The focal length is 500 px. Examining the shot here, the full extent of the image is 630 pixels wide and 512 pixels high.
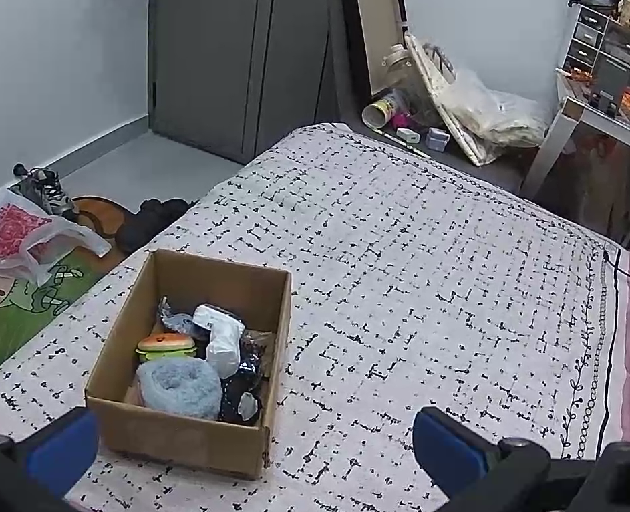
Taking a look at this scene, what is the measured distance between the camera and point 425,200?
856 millimetres

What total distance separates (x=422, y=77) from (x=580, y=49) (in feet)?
1.343

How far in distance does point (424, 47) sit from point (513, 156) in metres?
0.339

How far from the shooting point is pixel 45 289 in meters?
1.123

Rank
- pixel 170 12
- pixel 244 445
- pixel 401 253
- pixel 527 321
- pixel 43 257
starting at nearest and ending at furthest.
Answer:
pixel 244 445 → pixel 527 321 → pixel 401 253 → pixel 43 257 → pixel 170 12

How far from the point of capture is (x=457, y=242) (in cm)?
76.6

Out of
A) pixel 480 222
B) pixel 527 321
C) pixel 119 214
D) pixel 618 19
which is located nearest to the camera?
pixel 527 321

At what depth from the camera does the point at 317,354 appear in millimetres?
556

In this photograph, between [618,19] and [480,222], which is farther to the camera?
[618,19]

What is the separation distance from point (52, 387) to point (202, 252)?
27.7 cm

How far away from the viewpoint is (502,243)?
2.574 feet

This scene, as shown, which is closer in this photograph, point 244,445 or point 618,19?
point 244,445

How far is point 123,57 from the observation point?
1608 mm

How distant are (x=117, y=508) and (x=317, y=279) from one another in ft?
1.249

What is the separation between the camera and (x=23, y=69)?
1226mm

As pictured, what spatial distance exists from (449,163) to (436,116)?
142 mm

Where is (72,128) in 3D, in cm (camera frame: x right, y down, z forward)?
(-81.9, -45.4, 152.7)

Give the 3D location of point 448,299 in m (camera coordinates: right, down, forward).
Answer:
(0.181, 0.056, 0.652)

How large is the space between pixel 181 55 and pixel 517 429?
1.663 metres

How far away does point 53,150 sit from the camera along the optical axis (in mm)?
1480

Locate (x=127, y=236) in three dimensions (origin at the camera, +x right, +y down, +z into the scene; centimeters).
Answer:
(-51.4, -5.7, 130.0)

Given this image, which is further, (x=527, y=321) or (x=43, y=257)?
(x=43, y=257)

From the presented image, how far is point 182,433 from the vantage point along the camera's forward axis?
36.9 centimetres
